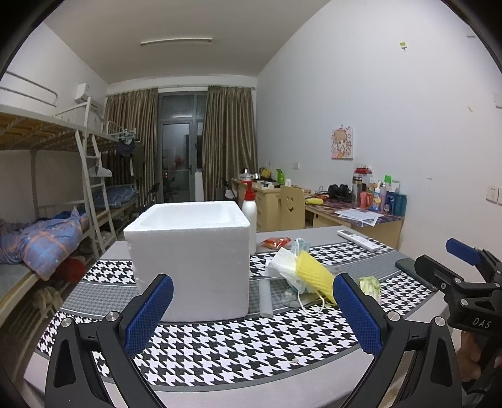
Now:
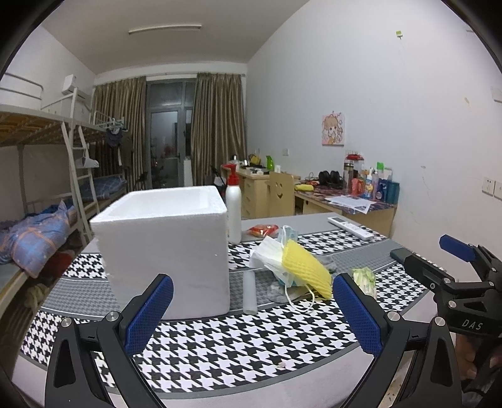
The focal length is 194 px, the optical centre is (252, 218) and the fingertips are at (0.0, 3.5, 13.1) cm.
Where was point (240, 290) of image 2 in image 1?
[257, 296]
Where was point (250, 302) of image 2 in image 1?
[266, 306]
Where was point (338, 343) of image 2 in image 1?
[345, 342]
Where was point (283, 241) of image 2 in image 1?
[296, 252]
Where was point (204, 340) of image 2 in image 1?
[225, 340]
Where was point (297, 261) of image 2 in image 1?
[309, 270]
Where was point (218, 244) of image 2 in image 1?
[240, 254]
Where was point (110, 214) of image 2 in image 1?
[142, 224]
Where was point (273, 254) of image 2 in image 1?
[287, 264]
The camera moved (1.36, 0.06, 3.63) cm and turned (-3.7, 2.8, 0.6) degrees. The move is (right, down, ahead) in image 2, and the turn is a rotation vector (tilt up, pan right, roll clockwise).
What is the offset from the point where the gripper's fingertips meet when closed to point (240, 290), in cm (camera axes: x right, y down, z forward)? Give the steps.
In image 1: (257, 296)
Lens distortion: small
Corrected for the turn = (257, 296) rotated by (3.7, -2.8, -0.6) degrees = (248, 282)
Disparity in x = 248 − 240 = 8 px, too small to triangulate
Estimated depth ≈ 32.3 cm
Right of the camera ≈ -2.2 cm
Down from the camera ≈ 12.5 cm
Offset = (right, down, depth) − fingertips = (-2.2, 12.5, 32.3) − (0.0, 3.5, 13.1) = (-2.2, 9.0, 19.2) cm
Would closing now pinch that exact spot? no
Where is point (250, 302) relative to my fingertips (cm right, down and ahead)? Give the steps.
In image 1: (266, 306)
Lens distortion: too large to triangulate
Estimated depth ≈ 28.4 cm
Right of the camera ≈ -0.4 cm
Down from the camera ≈ 13.1 cm
Offset = (right, down, depth) − fingertips = (-0.4, 13.1, 28.4) − (0.0, 3.5, 13.1) = (-0.4, 9.6, 15.3) cm
Would closing now pinch that exact spot? no
